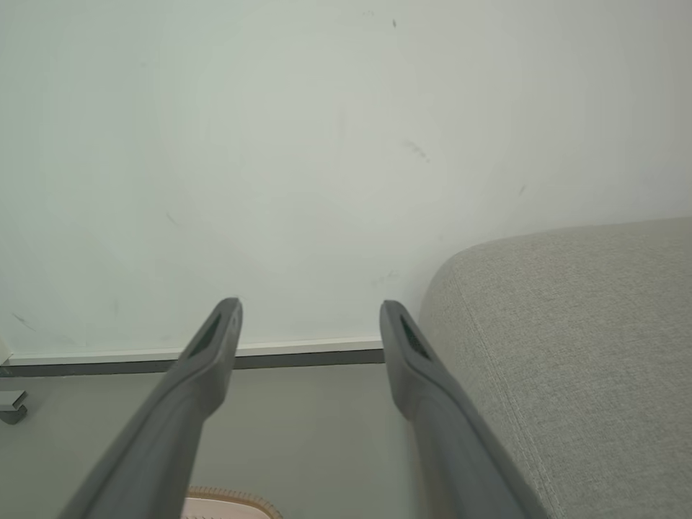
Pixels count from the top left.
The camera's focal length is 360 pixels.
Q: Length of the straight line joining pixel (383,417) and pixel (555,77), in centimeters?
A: 59.2 cm
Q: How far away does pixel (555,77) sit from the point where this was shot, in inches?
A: 19.9 in
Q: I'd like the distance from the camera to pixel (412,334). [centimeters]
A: 9.6 cm
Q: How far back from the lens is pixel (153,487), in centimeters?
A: 5.4 cm
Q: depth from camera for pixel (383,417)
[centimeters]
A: 64.1 cm
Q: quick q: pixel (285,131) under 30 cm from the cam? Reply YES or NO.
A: NO
